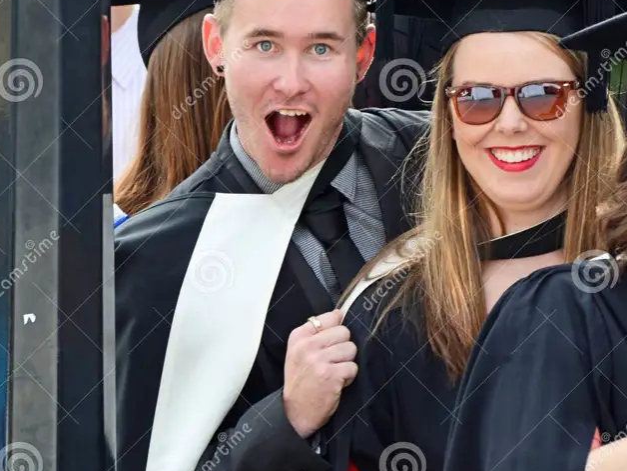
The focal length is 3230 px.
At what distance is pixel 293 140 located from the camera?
7.04 m

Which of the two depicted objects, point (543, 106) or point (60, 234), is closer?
point (60, 234)

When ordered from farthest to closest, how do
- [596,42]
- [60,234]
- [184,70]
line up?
[184,70] → [596,42] → [60,234]

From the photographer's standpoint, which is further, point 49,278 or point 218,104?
point 218,104

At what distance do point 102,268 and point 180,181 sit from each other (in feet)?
9.37

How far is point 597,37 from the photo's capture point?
653 cm

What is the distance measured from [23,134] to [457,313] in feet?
5.71

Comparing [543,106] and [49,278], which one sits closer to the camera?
[49,278]

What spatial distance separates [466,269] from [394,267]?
20cm

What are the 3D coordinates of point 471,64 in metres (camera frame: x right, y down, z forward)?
(0.33, -0.36, 6.75)

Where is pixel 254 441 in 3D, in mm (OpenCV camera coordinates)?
(-120, 416, 6549)

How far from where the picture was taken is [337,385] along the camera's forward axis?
256 inches

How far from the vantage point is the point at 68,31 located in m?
5.04

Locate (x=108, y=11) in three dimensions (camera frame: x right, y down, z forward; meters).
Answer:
(-0.33, -0.36, 5.16)

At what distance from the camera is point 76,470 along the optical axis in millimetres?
5122

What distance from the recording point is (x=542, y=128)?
6.63 m

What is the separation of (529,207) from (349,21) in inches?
25.1

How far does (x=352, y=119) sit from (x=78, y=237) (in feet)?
7.41

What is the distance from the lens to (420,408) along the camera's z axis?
21.8 ft

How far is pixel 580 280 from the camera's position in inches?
253

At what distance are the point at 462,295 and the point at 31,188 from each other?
1726mm

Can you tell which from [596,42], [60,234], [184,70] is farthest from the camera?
[184,70]

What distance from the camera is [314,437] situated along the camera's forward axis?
659 centimetres
